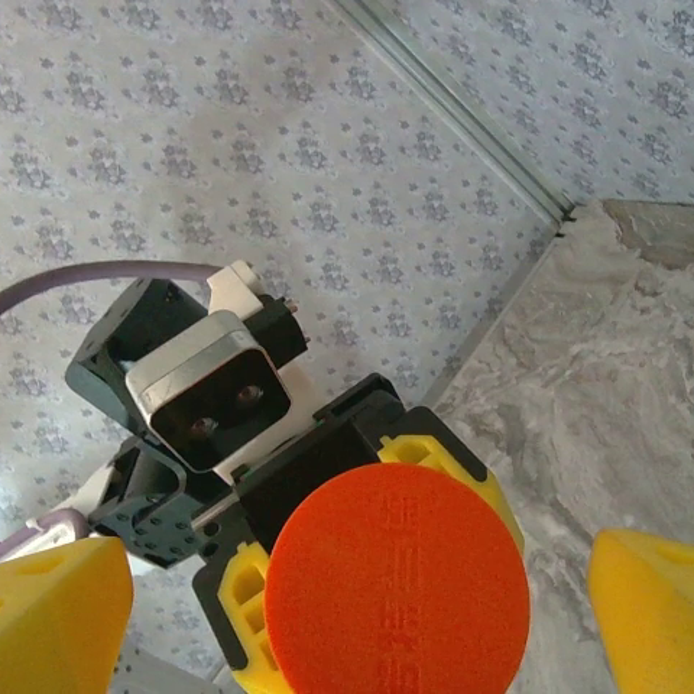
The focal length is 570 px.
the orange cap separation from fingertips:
1.5 centimeters
